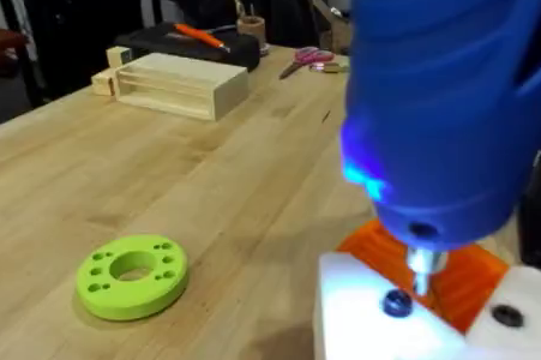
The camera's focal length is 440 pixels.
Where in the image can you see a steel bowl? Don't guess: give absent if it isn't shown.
absent
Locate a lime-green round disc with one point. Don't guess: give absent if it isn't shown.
<133, 276>
